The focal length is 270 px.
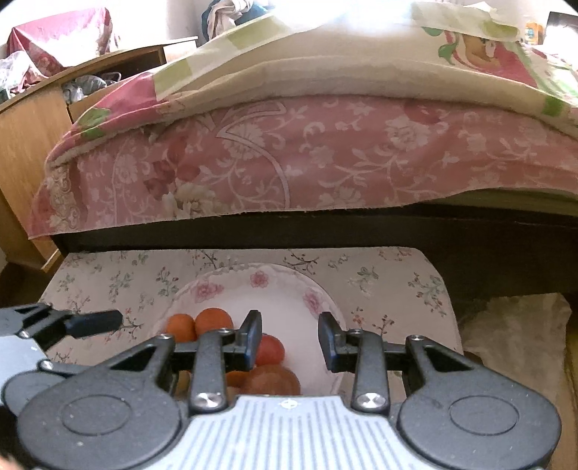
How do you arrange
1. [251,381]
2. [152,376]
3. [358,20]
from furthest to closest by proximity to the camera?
[358,20]
[251,381]
[152,376]

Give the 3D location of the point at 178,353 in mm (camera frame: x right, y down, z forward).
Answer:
(-38, 40, 83)

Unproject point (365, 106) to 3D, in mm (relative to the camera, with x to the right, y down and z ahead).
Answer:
(75, -126, 246)

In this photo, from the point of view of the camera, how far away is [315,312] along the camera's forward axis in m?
0.24

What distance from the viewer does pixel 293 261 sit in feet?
1.03

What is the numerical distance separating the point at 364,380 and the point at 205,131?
11.20 inches

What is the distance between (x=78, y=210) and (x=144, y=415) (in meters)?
0.44

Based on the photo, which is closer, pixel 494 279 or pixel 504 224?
pixel 504 224

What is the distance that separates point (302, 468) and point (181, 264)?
33.6 cm

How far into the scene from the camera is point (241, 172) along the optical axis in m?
0.29

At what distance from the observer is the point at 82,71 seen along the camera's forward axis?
25.87 inches

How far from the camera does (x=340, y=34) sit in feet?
0.83

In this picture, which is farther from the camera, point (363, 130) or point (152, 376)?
point (363, 130)

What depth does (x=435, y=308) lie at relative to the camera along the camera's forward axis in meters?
0.24

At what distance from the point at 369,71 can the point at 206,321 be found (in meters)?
0.28

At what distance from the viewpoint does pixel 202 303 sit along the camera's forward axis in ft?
0.88

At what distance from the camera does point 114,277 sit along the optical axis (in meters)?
0.34

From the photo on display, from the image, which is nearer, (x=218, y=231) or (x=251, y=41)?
(x=251, y=41)

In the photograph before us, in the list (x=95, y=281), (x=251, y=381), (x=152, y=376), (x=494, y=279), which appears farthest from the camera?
(x=95, y=281)

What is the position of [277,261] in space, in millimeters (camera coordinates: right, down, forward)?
(-13, 30, 315)

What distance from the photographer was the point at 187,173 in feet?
0.98

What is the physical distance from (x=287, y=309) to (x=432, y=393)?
0.21m

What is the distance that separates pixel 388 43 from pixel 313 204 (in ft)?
0.76
